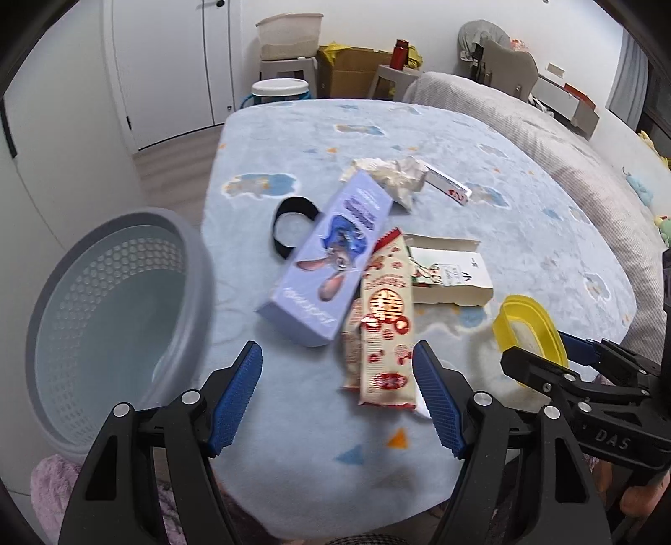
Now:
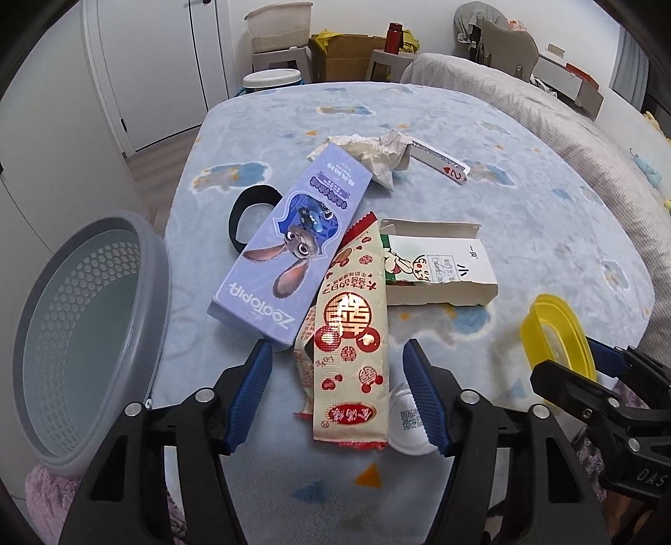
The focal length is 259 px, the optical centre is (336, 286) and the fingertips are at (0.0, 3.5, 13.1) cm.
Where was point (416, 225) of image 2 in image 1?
[430, 240]
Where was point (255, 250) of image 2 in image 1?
[305, 261]
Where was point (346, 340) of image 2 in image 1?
[386, 324]
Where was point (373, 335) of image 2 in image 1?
[405, 321]
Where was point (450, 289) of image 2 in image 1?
[457, 291]
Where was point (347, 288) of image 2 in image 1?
[384, 286]
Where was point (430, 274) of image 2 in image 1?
[442, 278]
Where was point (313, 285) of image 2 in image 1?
[349, 291]
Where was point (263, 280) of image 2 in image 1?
[310, 286]
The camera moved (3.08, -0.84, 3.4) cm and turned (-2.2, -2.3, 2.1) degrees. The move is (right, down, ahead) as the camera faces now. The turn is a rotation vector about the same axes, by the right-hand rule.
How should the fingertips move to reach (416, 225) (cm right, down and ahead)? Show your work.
Match in image 1: (430, 240)
Lens distortion: too large to triangulate
Depth by eye ~ 15.9 cm
Right of the camera ~ 5.1 cm
Down from the camera ~ -3.9 cm
From the fingertips = (right, down, depth) - fingertips = (5.1, -3.9, 15.9) - (0.0, 3.5, 13.1) = (5.1, -7.4, 2.8) cm
Would the fingertips close on that exact spot? no
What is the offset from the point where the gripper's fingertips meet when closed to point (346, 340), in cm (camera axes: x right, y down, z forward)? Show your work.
Match in image 1: (386, 324)
Lens distortion: small
Without the rotation = (386, 324) rotated by (2.2, 2.3, -2.1) degrees = (398, 312)
Shift in x = 398 - 346 = 52 px
Pixels from centre = 398 - 336 = 62 px
Depth = (focal length * move right - pixels from centre * move ahead) / shift = (259 * 3.08 - 62 * 3.4) / 52 = (797.72 - 210.8) / 52 = 586.92 / 52 = 11.3 cm
Right of the camera = (x - centre x) * depth / focal length = (346 - 336) * 11.3 / 259 = 0.4 cm
Down from the camera = (y - centre y) * depth / focal length = (340 - 286) * 11.3 / 259 = 2.4 cm
From the fingertips = (right, down, depth) - fingertips = (0.4, 2.4, 11.3) - (0.0, 3.5, 13.1) = (0.4, -1.1, -1.8) cm
Would the fingertips close on that exact spot? maybe
